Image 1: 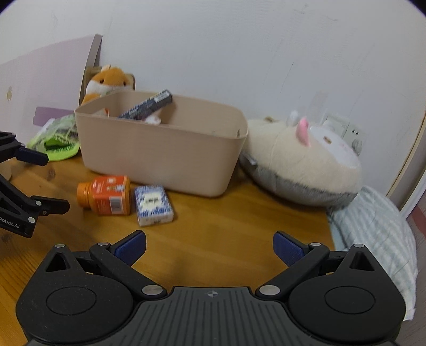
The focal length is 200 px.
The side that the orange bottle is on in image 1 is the left.
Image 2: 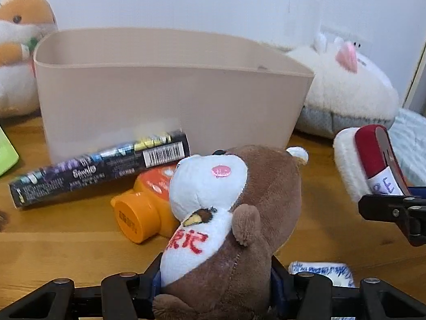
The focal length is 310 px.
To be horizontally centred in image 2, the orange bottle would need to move right.
